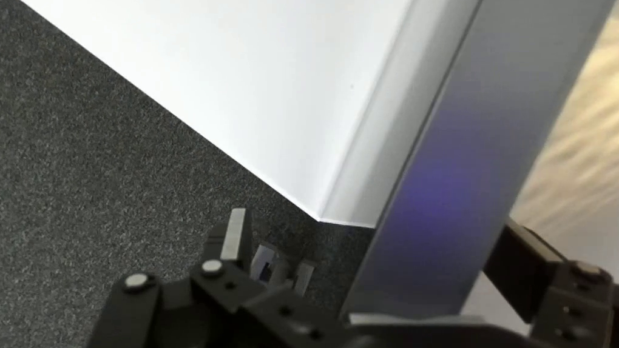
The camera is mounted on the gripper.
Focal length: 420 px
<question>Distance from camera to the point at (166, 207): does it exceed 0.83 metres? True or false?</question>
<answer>True</answer>
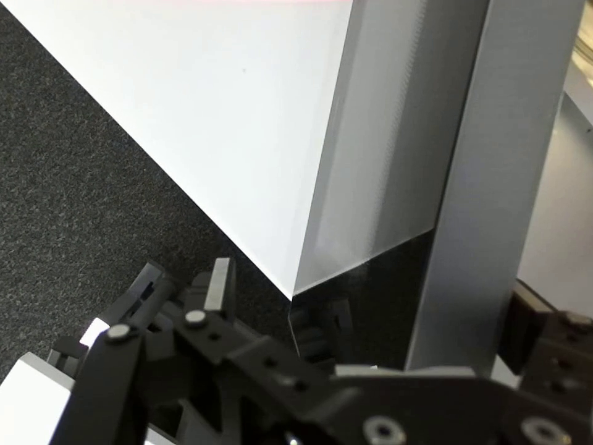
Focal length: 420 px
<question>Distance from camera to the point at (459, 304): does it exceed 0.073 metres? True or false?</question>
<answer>True</answer>
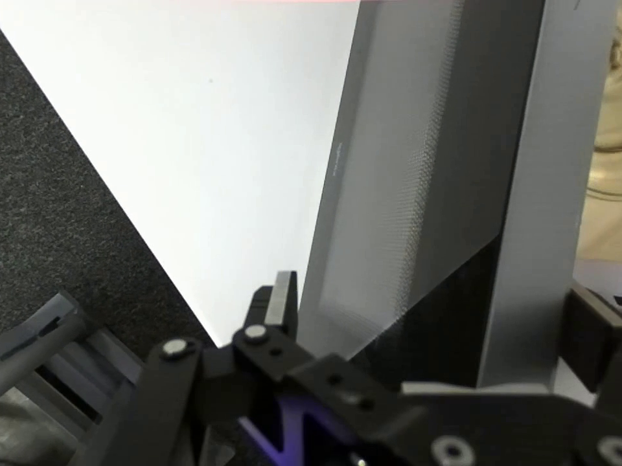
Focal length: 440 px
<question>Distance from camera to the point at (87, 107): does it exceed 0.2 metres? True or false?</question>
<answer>True</answer>
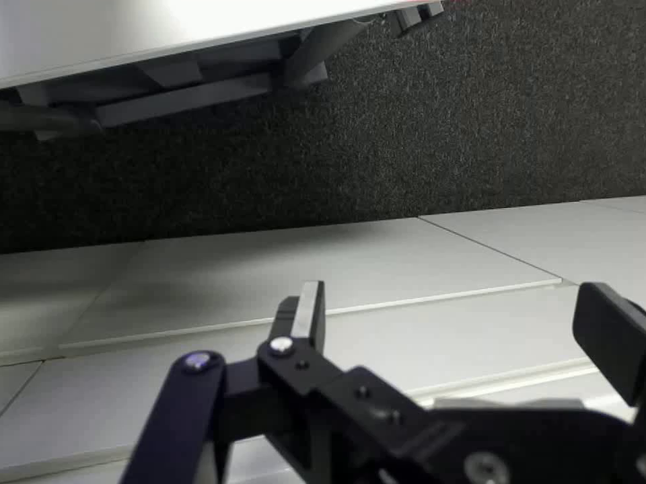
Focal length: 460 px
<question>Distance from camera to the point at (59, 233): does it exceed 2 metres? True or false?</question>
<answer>False</answer>
